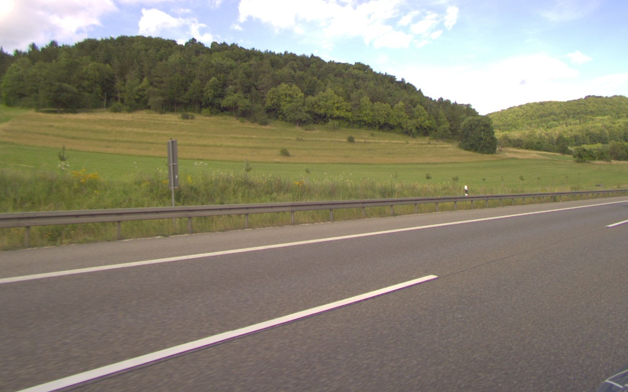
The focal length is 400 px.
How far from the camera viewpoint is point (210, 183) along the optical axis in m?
20.4

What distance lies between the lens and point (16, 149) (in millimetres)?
64797

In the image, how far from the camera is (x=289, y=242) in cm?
967

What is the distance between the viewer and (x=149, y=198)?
1528 centimetres

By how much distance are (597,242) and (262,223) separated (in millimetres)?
9593

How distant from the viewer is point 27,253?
7.86 meters

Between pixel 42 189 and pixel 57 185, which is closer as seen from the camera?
pixel 42 189

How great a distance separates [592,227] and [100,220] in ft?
49.2

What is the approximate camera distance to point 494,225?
556 inches

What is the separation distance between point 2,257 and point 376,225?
10226 mm

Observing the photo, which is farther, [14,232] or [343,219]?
[343,219]

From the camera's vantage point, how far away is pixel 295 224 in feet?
46.7

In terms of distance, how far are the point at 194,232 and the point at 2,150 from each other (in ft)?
217

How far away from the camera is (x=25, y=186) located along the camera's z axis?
13.5m

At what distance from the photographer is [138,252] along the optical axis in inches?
321

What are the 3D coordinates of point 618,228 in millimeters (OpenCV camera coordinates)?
(9742, 1004, 13481)

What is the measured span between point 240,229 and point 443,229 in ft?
20.8

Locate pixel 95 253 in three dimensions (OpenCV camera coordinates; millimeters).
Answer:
(-4388, 1107, 7931)

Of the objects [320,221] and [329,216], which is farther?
[329,216]

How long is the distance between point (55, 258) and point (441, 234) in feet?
30.7

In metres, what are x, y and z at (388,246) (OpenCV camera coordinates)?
(1.68, 1.10, 9.32)

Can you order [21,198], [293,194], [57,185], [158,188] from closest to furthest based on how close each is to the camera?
[21,198]
[57,185]
[158,188]
[293,194]

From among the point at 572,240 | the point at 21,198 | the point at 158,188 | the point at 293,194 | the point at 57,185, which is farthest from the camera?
the point at 293,194
